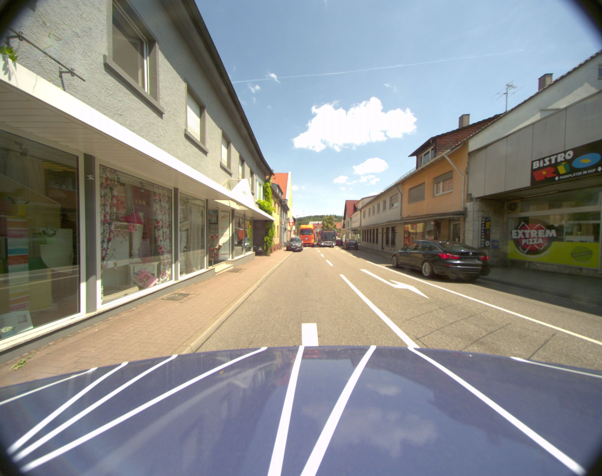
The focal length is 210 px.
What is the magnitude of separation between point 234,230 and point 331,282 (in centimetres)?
547

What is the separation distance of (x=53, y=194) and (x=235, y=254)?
12.4 metres

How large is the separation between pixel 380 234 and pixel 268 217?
54.4ft

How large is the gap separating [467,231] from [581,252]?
4.00 m

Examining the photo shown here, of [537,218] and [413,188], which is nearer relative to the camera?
[537,218]

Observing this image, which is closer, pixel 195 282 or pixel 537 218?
pixel 195 282

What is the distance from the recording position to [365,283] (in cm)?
753

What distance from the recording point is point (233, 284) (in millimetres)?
7226

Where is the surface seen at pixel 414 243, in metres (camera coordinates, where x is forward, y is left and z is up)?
(18.47, -9.79, -0.25)

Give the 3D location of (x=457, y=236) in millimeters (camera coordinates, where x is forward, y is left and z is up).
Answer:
(15670, -11496, 276)

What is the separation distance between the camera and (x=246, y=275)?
900cm

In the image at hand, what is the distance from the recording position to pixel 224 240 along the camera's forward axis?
10.0 meters

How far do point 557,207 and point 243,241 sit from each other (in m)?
17.3

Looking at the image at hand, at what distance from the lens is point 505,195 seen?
9.66 meters

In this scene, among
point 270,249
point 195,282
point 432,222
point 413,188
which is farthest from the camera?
point 270,249

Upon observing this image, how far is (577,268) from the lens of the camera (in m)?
8.02

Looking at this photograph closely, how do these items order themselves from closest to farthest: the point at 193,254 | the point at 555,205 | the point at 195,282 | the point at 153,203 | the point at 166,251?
the point at 166,251 → the point at 153,203 → the point at 195,282 → the point at 193,254 → the point at 555,205

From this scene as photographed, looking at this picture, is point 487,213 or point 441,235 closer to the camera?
point 487,213

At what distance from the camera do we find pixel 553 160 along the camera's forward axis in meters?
7.64

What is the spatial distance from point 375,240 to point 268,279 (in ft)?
74.8

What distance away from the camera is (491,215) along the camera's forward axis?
10951 mm

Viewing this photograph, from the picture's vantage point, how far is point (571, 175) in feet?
23.3

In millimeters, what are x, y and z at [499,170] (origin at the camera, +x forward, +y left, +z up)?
(9715, -9084, 3222)
